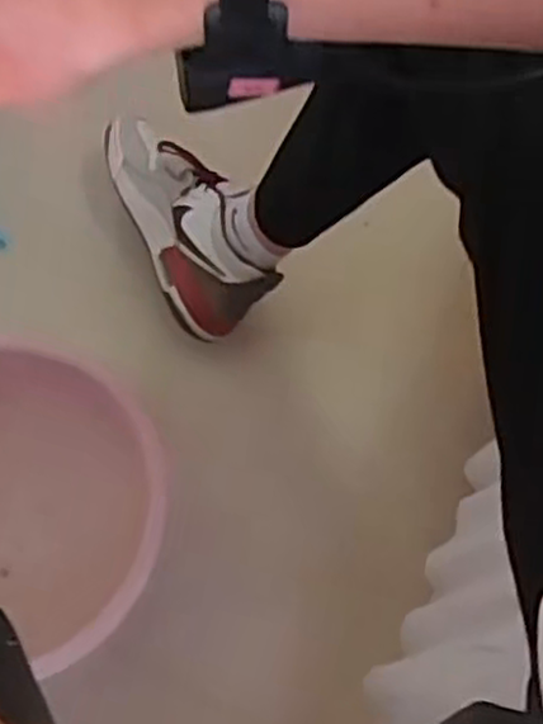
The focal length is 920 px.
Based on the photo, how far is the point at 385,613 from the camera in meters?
1.097

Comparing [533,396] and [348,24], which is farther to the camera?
[533,396]

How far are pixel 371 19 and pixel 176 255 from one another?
2.223ft

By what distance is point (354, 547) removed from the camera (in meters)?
1.107

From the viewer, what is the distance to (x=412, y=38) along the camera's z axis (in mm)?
411

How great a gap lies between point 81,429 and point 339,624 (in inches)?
15.02

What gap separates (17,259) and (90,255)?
0.298 ft

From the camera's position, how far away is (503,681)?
66.5cm

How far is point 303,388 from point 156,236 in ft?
0.828

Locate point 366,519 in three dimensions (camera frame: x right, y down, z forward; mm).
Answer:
(110, 186, 1103)

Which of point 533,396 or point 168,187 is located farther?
point 168,187

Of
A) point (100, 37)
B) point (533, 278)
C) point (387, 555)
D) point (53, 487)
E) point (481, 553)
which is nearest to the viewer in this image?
point (100, 37)

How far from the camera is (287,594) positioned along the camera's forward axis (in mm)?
1091

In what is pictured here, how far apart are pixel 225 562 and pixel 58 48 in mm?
784

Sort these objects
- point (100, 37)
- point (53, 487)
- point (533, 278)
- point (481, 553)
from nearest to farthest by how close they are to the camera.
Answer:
point (100, 37), point (533, 278), point (481, 553), point (53, 487)

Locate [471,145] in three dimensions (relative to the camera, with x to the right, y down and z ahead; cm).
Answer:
(14.0, -15.3, 66.7)

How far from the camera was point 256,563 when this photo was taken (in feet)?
3.577

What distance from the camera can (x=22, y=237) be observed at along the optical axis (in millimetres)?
1071

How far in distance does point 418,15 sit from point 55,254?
763 mm

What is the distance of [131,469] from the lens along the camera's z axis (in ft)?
3.425

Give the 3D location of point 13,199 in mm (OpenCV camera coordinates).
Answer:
(-304, -191, 1063)

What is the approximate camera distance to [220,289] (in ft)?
3.454

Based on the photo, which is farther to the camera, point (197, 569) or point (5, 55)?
point (197, 569)
